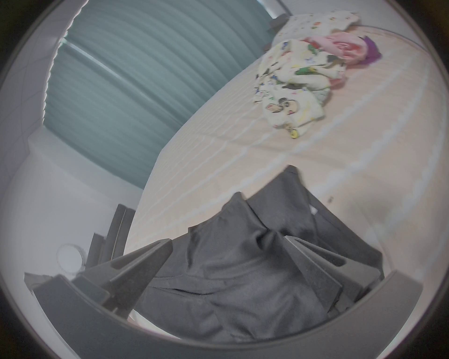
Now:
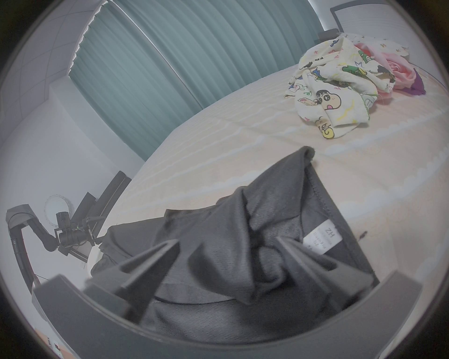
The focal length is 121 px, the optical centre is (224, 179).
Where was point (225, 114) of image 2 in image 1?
[206, 128]
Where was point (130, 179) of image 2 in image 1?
[132, 209]
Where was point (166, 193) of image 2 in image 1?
[181, 213]
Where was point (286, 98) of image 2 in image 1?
[255, 104]
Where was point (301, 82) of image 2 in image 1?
[264, 87]
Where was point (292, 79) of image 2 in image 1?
[256, 84]
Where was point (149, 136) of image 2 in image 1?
[137, 163]
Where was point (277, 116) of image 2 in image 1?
[252, 125]
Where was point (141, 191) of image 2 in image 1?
[153, 217]
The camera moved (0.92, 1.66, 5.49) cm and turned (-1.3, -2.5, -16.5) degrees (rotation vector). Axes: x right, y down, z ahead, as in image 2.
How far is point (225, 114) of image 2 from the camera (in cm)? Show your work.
In image 1: (206, 128)
Lens distortion: too large to triangulate
Estimated depth ≈ 45.2 cm
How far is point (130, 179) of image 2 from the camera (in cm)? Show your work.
In image 1: (132, 209)
Lens distortion: too large to triangulate
Estimated depth ≈ 184.4 cm
